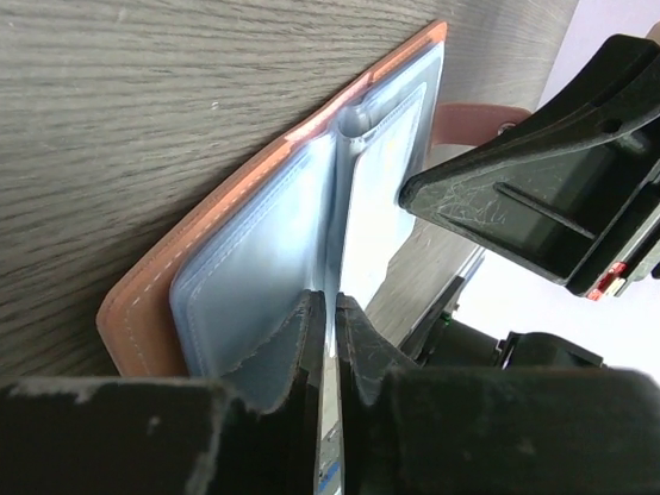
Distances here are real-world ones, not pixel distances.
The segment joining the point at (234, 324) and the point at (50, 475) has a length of 8.0 centimetres.
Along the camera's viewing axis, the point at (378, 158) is 15.0 centimetres out.
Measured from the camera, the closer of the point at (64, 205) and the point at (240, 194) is the point at (64, 205).
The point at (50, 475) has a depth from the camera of 3.0 centimetres.
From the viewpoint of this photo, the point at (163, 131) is 8.2 centimetres away.
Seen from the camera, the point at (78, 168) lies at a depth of 7.0 centimetres.
